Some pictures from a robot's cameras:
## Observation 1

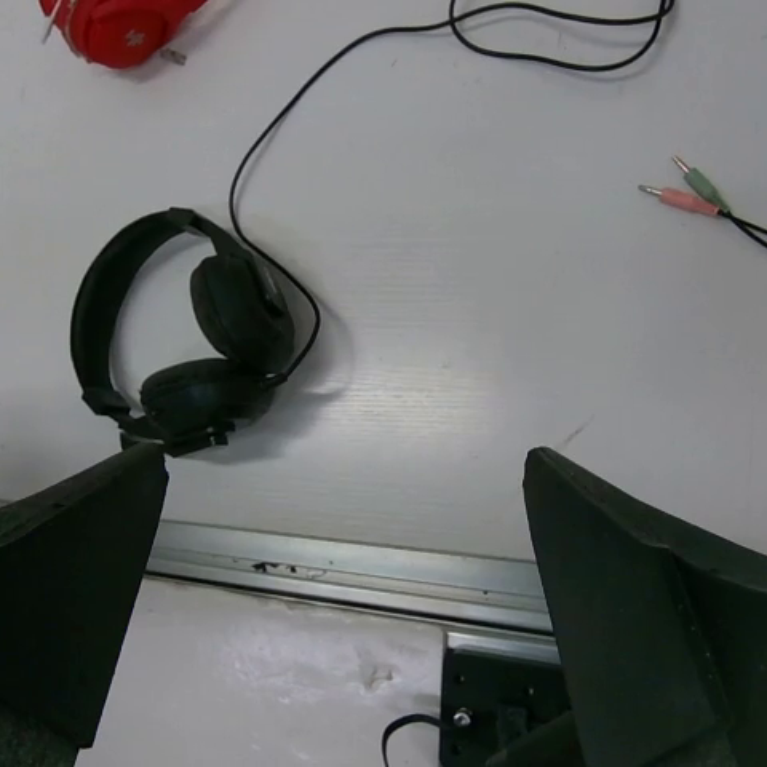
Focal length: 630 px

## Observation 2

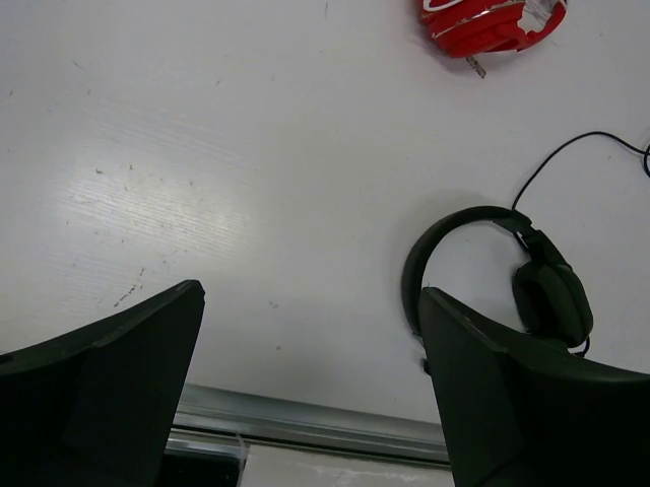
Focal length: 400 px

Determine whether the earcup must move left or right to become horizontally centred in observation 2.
left
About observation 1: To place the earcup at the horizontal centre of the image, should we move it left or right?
right
